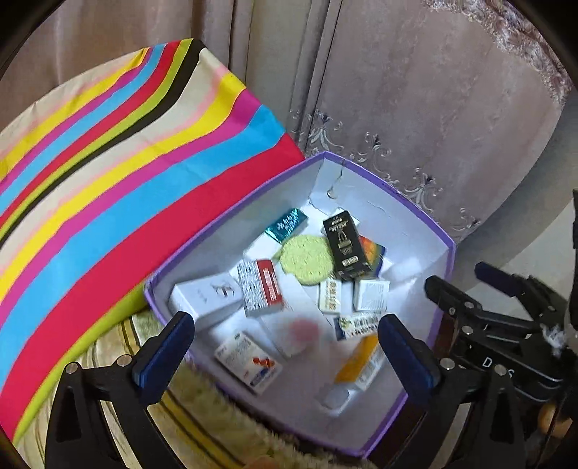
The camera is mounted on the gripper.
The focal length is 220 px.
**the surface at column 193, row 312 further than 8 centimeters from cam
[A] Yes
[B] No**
[A]

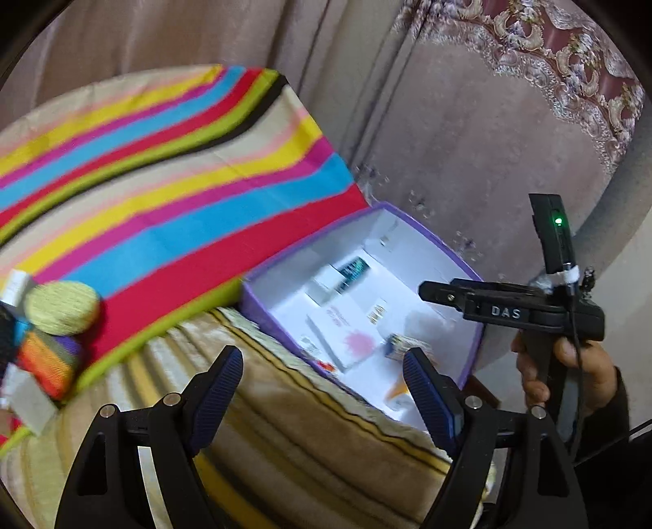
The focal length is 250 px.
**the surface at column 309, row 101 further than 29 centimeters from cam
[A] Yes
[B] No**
[A]

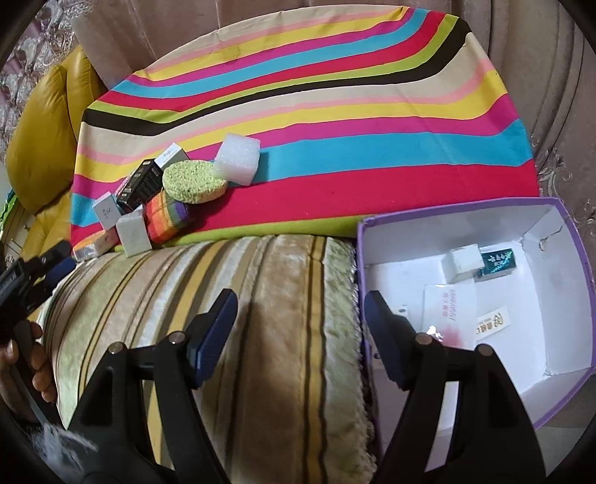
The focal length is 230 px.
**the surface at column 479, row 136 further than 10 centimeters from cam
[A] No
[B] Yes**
[B]

